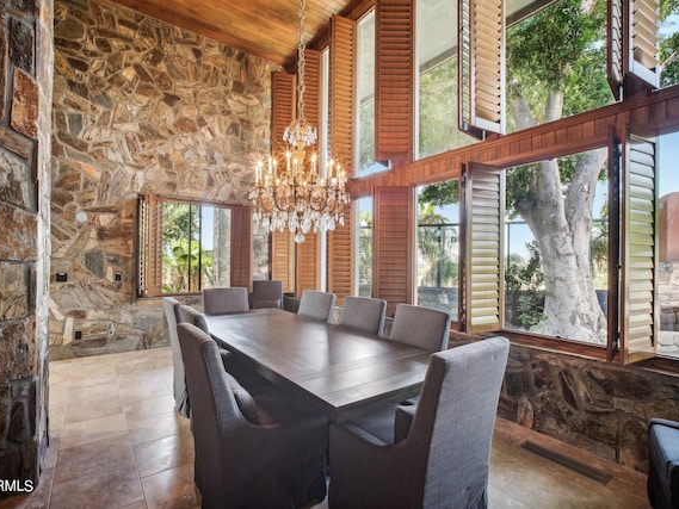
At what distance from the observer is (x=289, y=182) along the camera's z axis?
8.89 ft

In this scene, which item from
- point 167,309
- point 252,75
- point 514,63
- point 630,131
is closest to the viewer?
point 630,131

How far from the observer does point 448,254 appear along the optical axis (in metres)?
3.84

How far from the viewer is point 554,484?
2.07m

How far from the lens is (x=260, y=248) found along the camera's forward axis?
5639 millimetres

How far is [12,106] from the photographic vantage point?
6.07 ft

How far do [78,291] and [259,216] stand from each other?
291cm

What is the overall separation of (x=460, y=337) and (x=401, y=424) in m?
2.05

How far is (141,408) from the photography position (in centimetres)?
293

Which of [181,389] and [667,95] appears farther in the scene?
[181,389]

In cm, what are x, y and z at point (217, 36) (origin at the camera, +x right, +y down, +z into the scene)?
(-182, -324, 510)

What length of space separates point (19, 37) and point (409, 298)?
12.0 feet

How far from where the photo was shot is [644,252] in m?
2.29

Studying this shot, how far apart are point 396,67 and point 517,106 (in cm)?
137

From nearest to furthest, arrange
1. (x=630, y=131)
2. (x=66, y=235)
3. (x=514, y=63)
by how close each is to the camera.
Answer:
(x=630, y=131), (x=514, y=63), (x=66, y=235)

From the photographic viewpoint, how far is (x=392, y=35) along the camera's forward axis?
388 centimetres

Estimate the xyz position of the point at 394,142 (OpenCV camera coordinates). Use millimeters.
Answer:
(606, -1248, 3878)

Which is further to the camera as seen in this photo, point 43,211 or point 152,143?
point 152,143

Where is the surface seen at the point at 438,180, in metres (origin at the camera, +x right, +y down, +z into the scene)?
(1.02, -0.76, 3.61)

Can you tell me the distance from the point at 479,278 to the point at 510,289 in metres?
0.60

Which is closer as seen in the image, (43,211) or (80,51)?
(43,211)

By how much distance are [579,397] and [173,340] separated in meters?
3.05

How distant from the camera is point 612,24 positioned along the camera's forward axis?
85.5 inches
